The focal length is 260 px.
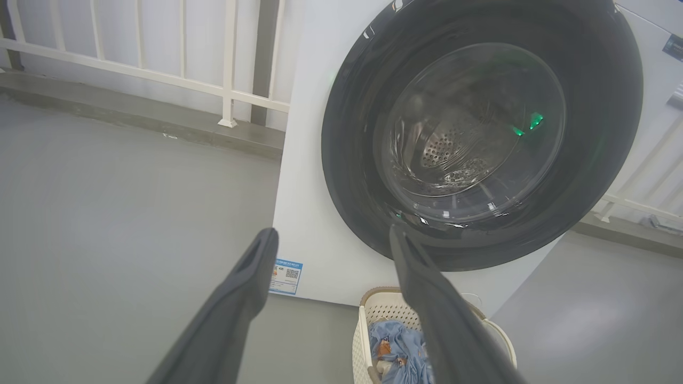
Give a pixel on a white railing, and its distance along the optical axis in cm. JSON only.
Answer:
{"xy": [181, 80], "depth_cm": 116.7}

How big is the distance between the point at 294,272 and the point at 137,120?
1.15 metres

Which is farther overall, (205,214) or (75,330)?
(205,214)

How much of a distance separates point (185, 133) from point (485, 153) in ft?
4.11

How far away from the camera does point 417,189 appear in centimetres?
51.3

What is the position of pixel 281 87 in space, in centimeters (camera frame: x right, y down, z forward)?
(-29.1, -57.6, 126.0)

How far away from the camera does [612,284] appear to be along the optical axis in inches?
43.14

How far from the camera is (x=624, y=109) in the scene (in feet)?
1.19

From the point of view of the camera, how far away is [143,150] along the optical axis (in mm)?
1058

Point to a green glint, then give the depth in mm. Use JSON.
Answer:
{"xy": [534, 120], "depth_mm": 428}

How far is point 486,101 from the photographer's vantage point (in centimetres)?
42.5

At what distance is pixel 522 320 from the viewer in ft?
2.58

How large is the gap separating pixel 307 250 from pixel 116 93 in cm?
147.9

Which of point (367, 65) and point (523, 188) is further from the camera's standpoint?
point (523, 188)

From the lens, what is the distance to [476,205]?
1.719 ft

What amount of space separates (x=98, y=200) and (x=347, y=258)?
30.21 inches

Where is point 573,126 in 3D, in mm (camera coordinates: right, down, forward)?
(365, -128, 400)

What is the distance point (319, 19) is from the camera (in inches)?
13.37

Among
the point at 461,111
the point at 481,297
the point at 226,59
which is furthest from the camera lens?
the point at 226,59
